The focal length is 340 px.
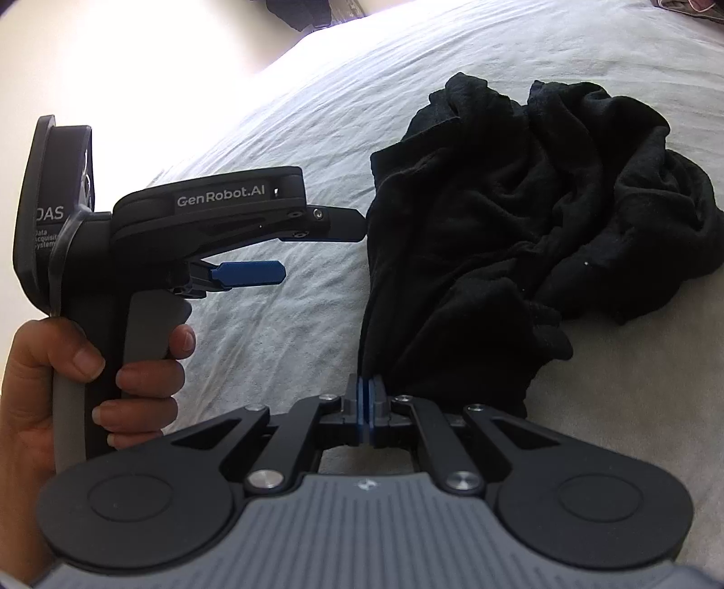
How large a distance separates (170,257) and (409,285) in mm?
105

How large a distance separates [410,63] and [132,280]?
1.703 ft

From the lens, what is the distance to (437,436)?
7.6 centimetres

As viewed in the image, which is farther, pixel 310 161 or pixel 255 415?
pixel 310 161

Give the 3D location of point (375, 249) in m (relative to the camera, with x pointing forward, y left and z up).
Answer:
(0.178, -0.006, 0.027)

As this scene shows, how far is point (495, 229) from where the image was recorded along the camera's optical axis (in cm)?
15.5

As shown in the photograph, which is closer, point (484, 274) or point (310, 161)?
point (484, 274)

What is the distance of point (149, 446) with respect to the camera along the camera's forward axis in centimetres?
6.1

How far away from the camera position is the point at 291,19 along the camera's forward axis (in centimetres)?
162.1

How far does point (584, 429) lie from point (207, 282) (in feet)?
0.669

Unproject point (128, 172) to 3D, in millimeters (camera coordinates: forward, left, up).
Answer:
(1283, 1180, 639)

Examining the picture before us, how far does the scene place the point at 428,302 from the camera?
148mm

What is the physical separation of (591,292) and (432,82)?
362 mm

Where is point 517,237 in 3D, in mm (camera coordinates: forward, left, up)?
(154, -76, 31)

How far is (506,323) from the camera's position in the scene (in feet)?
0.369

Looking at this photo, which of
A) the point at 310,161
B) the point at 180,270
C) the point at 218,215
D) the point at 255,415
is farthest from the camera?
the point at 310,161

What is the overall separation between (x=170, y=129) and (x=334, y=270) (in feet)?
5.937

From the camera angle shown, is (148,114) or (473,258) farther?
(148,114)

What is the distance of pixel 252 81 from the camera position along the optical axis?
1.154 metres

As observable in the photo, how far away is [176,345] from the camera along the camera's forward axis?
0.458ft

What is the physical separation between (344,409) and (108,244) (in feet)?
0.356

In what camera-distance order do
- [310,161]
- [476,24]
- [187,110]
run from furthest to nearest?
1. [187,110]
2. [476,24]
3. [310,161]

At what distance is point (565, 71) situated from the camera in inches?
10.12
